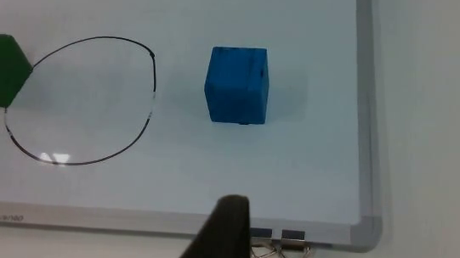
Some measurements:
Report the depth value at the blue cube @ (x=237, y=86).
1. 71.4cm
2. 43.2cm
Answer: 2. 43.2cm
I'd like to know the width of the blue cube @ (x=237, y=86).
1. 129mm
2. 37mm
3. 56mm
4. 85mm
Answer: 3. 56mm
